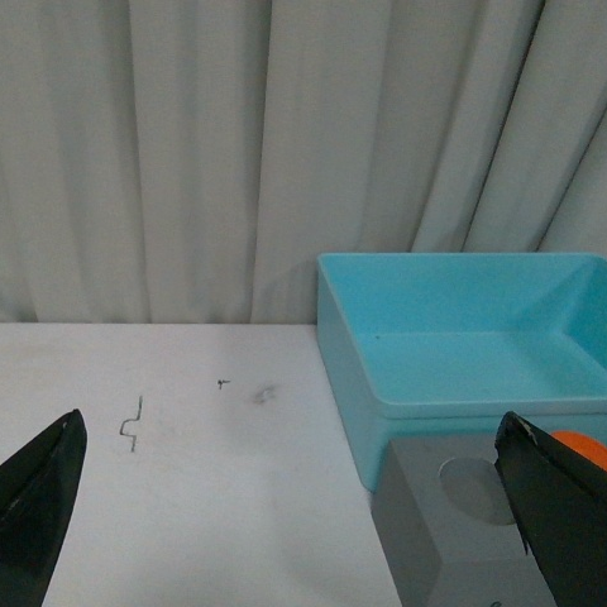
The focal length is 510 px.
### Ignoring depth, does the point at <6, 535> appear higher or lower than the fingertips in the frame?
lower

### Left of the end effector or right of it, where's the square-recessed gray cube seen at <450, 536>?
right

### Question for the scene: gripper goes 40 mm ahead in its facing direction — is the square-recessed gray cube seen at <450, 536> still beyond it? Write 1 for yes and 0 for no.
1

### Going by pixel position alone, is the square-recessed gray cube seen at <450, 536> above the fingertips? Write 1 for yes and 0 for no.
0

